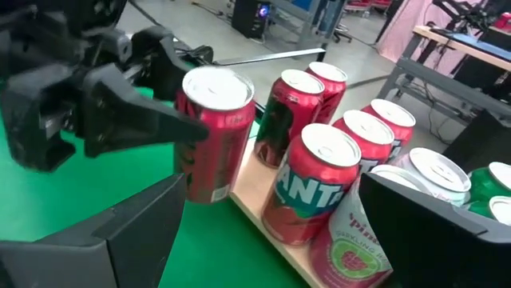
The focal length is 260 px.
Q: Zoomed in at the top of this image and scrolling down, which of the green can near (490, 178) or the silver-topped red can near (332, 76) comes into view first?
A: The silver-topped red can
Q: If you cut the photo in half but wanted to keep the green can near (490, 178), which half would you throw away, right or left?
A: Left
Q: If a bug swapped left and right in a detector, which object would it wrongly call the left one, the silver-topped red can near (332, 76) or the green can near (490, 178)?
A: The green can
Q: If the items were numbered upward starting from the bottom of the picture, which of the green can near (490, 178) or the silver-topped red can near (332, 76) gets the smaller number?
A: The green can
